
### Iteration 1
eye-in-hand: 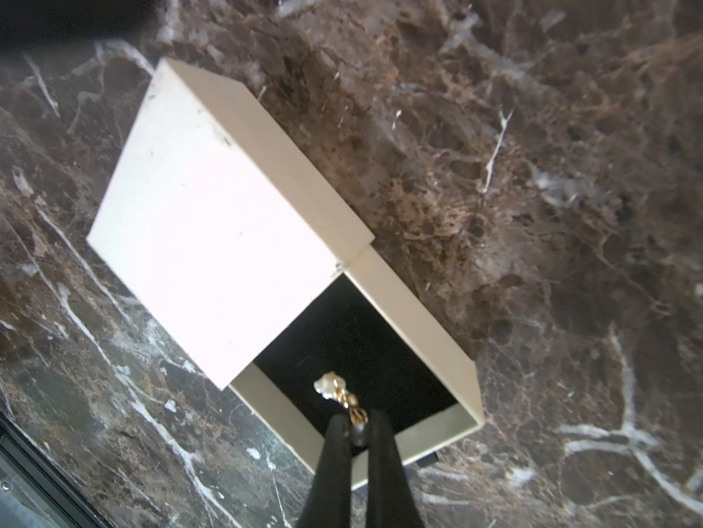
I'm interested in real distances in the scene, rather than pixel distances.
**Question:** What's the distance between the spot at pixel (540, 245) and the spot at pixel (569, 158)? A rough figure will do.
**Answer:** It comes to 1 inch.

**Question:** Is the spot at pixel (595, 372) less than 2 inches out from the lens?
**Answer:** No.

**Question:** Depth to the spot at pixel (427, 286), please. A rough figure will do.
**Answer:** That's 5 inches.

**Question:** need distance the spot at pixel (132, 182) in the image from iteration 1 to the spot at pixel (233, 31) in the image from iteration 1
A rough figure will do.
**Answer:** Around 3 inches.

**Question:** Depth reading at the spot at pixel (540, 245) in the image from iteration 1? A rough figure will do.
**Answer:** I'd estimate 4 inches.


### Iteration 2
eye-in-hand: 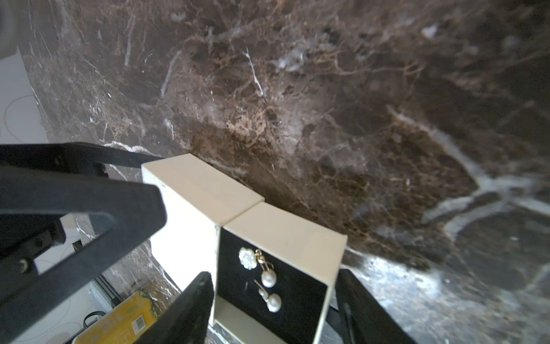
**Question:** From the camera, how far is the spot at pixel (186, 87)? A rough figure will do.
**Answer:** It's roughly 6 inches from the lens.

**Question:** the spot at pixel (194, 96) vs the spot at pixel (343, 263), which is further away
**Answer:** It would be the spot at pixel (194, 96).

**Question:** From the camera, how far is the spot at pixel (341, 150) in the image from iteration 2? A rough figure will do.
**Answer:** It's 4 inches away.


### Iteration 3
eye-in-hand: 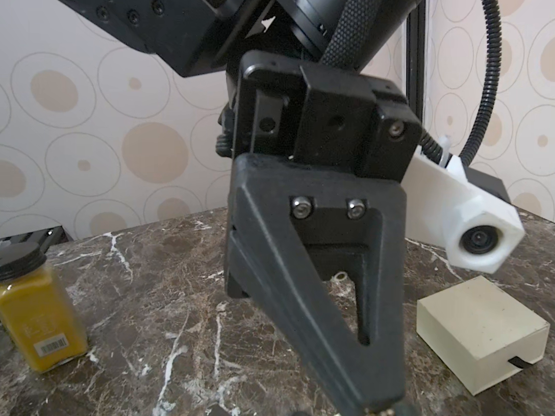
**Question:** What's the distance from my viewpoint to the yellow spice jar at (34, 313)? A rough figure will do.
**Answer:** I'd say 14 inches.

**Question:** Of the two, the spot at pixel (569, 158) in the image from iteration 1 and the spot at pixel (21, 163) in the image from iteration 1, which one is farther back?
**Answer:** Farther: the spot at pixel (21, 163) in the image from iteration 1

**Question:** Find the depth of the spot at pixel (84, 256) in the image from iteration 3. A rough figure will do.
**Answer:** That's 23 inches.

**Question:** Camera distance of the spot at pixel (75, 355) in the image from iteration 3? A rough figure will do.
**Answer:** Around 15 inches.

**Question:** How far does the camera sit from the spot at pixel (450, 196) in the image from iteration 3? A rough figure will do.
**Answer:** Close to 6 inches.

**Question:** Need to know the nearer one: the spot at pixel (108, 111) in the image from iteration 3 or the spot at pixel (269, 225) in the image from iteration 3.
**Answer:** The spot at pixel (269, 225) in the image from iteration 3, I think.

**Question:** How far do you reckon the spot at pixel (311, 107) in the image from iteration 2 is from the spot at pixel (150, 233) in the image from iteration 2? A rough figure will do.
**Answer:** Just about 3 inches.

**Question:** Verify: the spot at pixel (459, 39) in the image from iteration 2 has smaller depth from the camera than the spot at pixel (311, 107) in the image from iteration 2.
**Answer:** Yes.

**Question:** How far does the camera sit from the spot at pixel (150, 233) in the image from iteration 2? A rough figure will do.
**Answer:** Estimated at 3 inches.

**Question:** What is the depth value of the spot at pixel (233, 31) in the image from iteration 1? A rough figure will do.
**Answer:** About 5 inches from the camera.

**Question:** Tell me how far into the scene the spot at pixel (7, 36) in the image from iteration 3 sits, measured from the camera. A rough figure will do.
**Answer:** Around 24 inches.

